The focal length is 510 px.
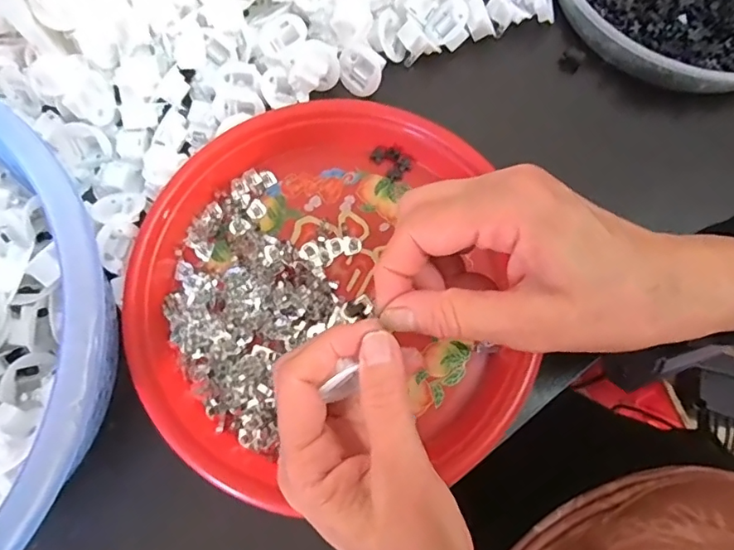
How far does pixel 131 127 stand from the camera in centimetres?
34.2

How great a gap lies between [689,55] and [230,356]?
35.9 centimetres

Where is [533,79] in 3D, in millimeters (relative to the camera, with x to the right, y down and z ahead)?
(124, -146, 384)

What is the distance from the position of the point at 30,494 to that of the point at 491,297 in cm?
20.2

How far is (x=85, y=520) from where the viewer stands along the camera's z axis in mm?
305

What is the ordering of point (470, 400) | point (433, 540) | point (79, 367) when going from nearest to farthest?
point (433, 540), point (79, 367), point (470, 400)

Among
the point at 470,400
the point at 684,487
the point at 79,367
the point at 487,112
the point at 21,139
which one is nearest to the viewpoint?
the point at 79,367

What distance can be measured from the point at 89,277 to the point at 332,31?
9.02 inches

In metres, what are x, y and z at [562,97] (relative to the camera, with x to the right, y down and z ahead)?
(0.147, -0.134, 0.387)

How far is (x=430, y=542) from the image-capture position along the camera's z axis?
7.52 inches

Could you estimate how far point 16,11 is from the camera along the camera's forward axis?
308mm

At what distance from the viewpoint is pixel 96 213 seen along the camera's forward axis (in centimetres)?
32.4

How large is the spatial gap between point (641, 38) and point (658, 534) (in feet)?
1.051

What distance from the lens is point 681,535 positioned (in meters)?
0.296

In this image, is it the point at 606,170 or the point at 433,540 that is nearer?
the point at 433,540

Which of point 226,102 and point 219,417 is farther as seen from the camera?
point 226,102

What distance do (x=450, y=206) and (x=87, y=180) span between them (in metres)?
0.265

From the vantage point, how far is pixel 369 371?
209 mm

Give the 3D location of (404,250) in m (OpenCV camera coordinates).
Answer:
(0.015, -0.010, 0.209)

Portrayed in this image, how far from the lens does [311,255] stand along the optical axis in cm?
32.8

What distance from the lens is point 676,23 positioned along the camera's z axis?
1.152 ft

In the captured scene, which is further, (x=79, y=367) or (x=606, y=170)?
(x=606, y=170)

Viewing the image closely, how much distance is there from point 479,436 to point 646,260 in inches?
5.70
